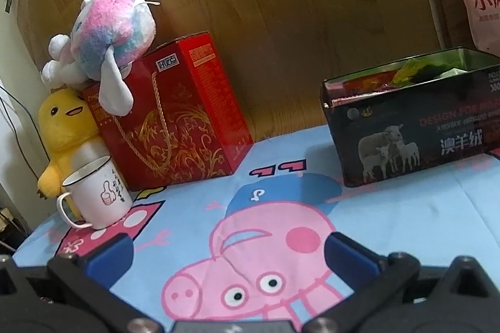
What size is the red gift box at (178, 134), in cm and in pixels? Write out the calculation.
Real span ≈ 19.1 cm
Endpoints: (143, 57), (198, 179)
Span in pixels = √((198 − 143)² + (179 − 57)²) = 134 px
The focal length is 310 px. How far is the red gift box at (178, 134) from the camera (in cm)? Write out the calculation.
Distance = focal length × real span ÷ span in pixels = 310 × 19.1 ÷ 134 = 44.2 cm
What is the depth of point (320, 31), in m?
0.420
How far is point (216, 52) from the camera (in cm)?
43.8
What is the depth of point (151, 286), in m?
0.263
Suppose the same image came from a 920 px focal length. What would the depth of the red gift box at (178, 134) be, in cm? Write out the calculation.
Distance = focal length × real span ÷ span in pixels = 920 × 19.1 ÷ 134 = 131.1 cm
